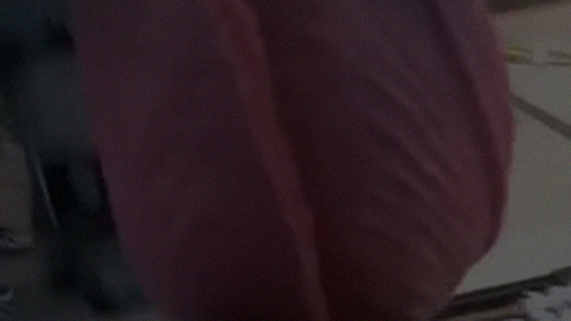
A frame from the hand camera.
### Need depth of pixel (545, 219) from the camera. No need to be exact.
101 inches

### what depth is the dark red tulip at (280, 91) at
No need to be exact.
3 inches

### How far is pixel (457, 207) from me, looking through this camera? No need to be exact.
3 inches

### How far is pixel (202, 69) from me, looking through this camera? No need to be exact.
3 inches

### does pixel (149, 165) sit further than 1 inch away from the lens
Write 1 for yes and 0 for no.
1

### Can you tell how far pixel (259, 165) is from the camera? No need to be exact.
3 inches

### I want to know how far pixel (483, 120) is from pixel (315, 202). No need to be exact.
1 inch

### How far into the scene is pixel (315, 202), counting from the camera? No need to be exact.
3 inches

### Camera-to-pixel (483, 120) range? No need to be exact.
3 inches

